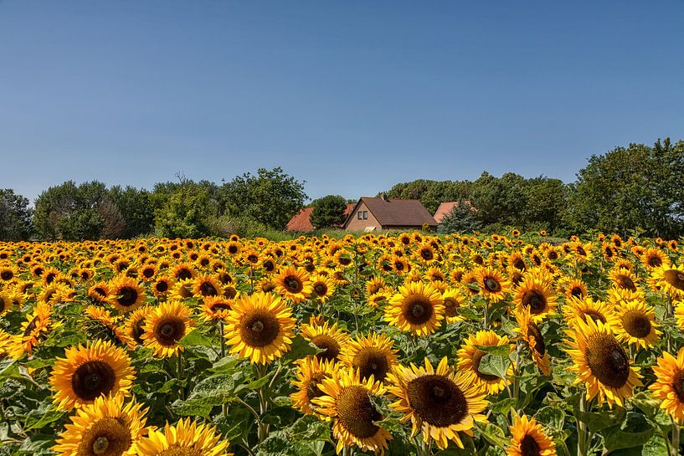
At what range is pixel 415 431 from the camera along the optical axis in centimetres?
149

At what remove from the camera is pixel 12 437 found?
2.10 meters

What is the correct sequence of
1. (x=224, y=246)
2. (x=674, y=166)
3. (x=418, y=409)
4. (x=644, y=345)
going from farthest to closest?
1. (x=674, y=166)
2. (x=224, y=246)
3. (x=644, y=345)
4. (x=418, y=409)

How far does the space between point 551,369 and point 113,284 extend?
3838 mm

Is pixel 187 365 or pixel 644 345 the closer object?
pixel 644 345

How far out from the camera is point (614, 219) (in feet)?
136

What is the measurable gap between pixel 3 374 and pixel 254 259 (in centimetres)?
392

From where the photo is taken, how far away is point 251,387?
1.84 m

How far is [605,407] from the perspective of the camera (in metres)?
2.19

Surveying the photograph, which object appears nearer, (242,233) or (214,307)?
(214,307)

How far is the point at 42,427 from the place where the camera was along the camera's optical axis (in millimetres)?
1994

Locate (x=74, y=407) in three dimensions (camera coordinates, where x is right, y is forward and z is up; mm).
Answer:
(-1293, 1990, -869)

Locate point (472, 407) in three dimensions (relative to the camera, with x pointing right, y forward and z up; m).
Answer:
(0.51, 1.60, -0.70)

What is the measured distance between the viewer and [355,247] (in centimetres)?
621

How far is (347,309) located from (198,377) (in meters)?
1.62

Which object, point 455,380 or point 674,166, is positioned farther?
point 674,166

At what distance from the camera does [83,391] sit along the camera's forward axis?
6.66ft

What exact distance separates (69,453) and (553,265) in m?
6.40

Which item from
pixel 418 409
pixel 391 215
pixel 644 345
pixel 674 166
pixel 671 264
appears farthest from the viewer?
pixel 391 215

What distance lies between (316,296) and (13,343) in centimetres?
233

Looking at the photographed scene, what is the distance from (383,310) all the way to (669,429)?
2.17m

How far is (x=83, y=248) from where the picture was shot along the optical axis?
35.3 ft

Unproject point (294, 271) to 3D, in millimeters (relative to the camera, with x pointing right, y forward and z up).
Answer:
(-444, 3840, -405)
